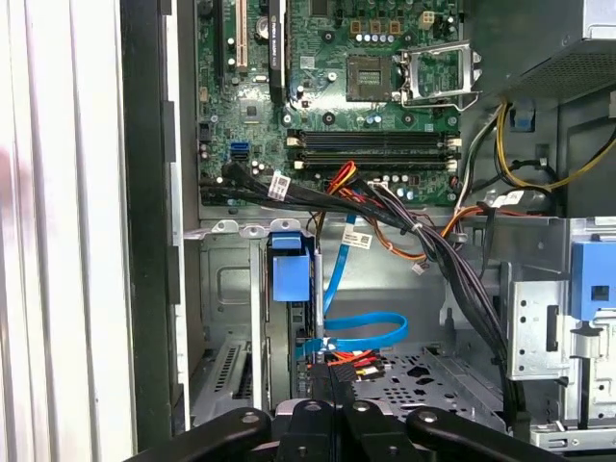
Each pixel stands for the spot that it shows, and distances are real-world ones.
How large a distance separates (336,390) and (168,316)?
4.19 inches

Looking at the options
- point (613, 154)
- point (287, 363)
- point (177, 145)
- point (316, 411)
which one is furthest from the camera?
point (613, 154)

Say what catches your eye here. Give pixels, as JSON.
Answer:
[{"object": "dark wire plug", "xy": [376, 366]}]

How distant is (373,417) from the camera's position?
113 mm

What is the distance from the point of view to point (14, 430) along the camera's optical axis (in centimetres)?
37.2

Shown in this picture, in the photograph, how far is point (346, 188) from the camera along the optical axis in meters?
0.313

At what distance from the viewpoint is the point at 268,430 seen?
10.8 centimetres

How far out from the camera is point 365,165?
0.343m

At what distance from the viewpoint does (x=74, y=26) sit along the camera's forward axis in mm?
352

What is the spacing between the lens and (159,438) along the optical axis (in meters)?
0.204

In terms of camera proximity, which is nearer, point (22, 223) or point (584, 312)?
point (584, 312)

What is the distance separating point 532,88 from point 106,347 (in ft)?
1.481

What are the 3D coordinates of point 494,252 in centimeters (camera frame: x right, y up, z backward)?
(15.1, -1.4, -30.4)

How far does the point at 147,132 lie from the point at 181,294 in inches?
3.39

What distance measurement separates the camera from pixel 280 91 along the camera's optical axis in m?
0.293

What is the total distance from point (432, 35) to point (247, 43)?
0.172 metres

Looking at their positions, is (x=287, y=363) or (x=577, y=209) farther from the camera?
(x=577, y=209)

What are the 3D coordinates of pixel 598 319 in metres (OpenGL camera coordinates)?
(0.176, -0.051, -0.228)
